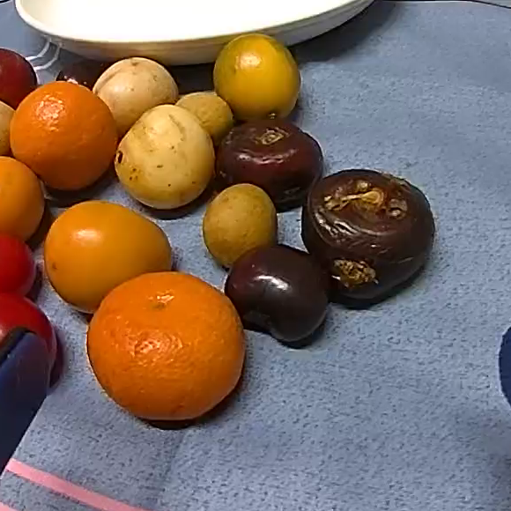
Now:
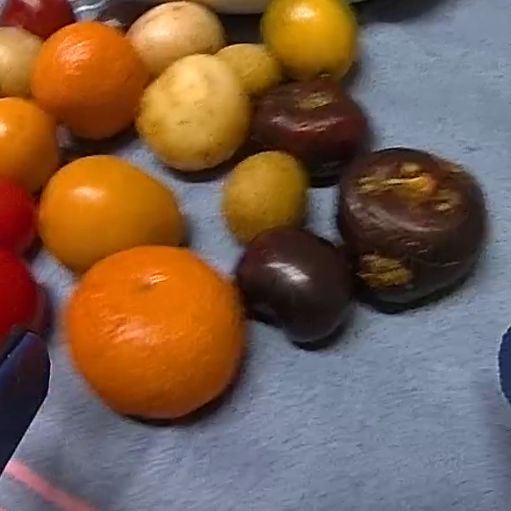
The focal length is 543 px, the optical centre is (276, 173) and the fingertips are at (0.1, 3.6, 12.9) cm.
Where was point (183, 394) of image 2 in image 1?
[203, 393]
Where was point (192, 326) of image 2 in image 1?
[207, 332]
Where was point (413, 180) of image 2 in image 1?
[366, 194]
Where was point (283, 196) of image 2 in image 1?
[260, 219]
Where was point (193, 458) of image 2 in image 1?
[219, 448]
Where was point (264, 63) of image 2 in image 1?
[220, 108]
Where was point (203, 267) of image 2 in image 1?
[205, 284]
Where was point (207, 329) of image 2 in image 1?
[219, 333]
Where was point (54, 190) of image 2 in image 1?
[55, 236]
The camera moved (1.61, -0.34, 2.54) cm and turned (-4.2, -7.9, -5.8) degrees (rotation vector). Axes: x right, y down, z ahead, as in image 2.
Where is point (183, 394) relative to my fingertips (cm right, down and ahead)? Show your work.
Same point in image 1: (203, 393)
Lens distortion: large, but it mostly cancels out here
Corrected for the turn = (203, 393) rotated by (4.2, 7.9, 5.8) degrees = (260, 341)
Parallax in x = 260 - 183 = 77 px
Pixels from centre = 260 - 276 = -16 px
Depth = (focal length · move right - pixels from centre · move ahead) / parallax = (543 · 1.61 - (-16) · 2.54) / 77 = (874.23 - (-40.64)) / 77 = 914.87 / 77 = 11.9 cm
Right of the camera ≈ -2.2 cm
Down from the camera ≈ 5.2 cm
Offset = (right, down, depth) - fingertips = (-2.2, 5.2, 11.9) - (0.1, 3.6, 12.9) = (-2.3, 1.6, -1.0) cm
Between the fingers? maybe
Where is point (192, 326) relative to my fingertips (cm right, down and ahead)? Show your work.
Same point in image 1: (207, 332)
Lens distortion: small
Corrected for the turn = (207, 332) rotated by (4.2, 7.9, 5.8) degrees = (269, 285)
Parallax in x = 269 - 192 = 77 px
Pixels from centre = 269 - 276 = -7 px
Depth = (focal length · move right - pixels from centre · move ahead) / parallax = (543 · 1.61 - (-7) · 2.54) / 77 = (874.23 - (-17.78)) / 77 = 892.01 / 77 = 11.6 cm
Right of the camera ≈ -1.9 cm
Down from the camera ≈ 3.4 cm
Offset = (right, down, depth) - fingertips = (-1.9, 3.4, 11.6) - (0.1, 3.6, 12.9) = (-2.0, -0.2, -1.3) cm
Between the fingers? yes
